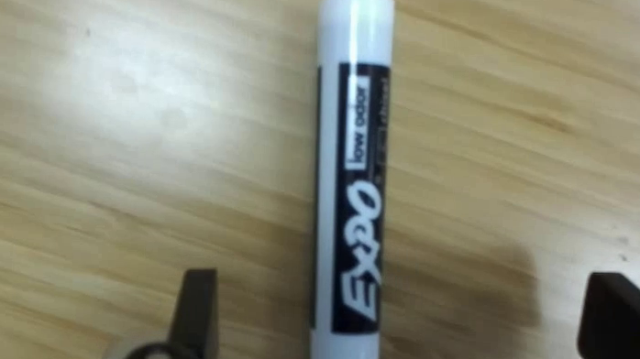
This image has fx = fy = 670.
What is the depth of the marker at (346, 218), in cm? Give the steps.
Actual size ≈ 1.4 cm
Opposite edges: (316, 217), (382, 220)
Apparent size = √((382 - 316)² + (220 - 217)²) = 66 px
Depth = focal length · actual size / apparent size = 670 · 1.4 / 66 = 14.2 cm
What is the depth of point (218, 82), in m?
0.165
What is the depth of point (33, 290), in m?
0.168
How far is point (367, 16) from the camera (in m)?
0.145
